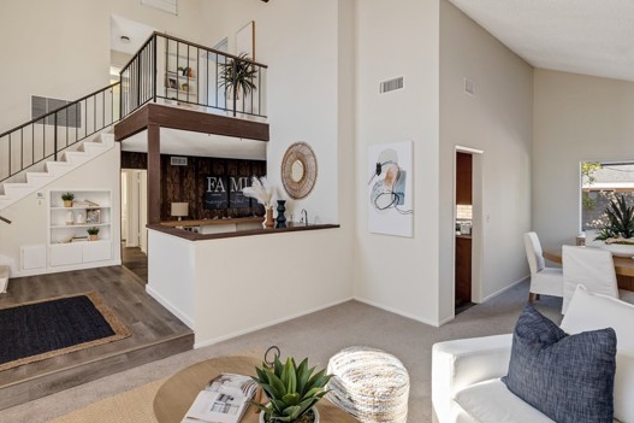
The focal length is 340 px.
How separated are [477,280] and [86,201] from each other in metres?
6.70

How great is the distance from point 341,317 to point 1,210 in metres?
5.54

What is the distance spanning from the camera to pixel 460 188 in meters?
5.17

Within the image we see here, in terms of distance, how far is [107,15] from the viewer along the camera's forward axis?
259 inches

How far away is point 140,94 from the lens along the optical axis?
17.1 feet

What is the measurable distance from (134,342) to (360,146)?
3478 millimetres

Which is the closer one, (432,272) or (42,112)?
(432,272)

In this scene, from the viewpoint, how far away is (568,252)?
12.2ft

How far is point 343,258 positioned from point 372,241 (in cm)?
45

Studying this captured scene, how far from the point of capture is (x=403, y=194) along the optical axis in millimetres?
4166

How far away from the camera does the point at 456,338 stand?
3622 millimetres

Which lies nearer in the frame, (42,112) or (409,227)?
(409,227)

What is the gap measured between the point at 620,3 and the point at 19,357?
5.89 m

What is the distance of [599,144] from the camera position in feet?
18.9

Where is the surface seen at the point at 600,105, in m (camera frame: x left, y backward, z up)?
(-4.56, -5.71, 1.71)

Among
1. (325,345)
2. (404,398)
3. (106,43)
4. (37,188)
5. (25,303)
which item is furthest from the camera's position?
(106,43)

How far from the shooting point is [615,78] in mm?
5513

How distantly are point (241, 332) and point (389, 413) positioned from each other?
2.12 metres

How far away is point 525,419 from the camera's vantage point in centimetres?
161

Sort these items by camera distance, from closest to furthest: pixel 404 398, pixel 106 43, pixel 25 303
pixel 404 398 < pixel 25 303 < pixel 106 43

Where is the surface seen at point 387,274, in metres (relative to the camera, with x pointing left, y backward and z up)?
(-0.90, -4.40, -0.80)

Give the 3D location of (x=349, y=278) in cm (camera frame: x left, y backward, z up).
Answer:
(-44, -473, -93)
